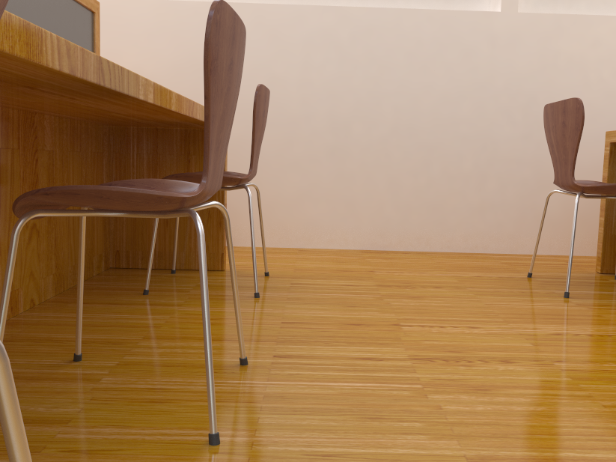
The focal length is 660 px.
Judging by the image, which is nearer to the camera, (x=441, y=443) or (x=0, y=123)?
(x=441, y=443)

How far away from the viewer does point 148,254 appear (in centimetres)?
264

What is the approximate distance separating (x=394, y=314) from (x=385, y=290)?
0.36 metres

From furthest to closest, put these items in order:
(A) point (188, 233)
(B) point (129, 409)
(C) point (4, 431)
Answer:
1. (A) point (188, 233)
2. (B) point (129, 409)
3. (C) point (4, 431)

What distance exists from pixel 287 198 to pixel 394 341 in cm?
181

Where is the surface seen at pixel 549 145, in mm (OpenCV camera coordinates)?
(936, -331, 2547)

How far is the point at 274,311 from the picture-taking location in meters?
1.96

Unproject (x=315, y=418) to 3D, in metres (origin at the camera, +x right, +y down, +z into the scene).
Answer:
(0.01, 0.33, 1.15)

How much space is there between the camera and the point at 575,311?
206 cm

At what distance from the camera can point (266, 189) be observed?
3376 mm

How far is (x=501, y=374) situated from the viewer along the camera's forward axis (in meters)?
1.42

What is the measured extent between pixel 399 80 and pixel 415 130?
0.26 metres

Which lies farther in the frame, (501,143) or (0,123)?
(501,143)

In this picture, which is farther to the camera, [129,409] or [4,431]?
[129,409]

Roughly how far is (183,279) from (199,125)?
22.1 inches

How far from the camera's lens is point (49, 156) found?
2033 mm

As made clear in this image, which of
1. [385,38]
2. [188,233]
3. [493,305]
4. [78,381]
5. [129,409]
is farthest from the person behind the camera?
[385,38]

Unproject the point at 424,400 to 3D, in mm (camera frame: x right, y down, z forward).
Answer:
(222, 321, 1251)

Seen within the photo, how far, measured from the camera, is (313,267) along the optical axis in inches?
110

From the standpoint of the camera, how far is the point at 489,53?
3285 mm

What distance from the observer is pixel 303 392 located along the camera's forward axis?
1.28 metres

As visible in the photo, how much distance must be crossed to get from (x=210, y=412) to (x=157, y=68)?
8.52 ft

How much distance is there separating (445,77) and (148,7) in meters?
1.51
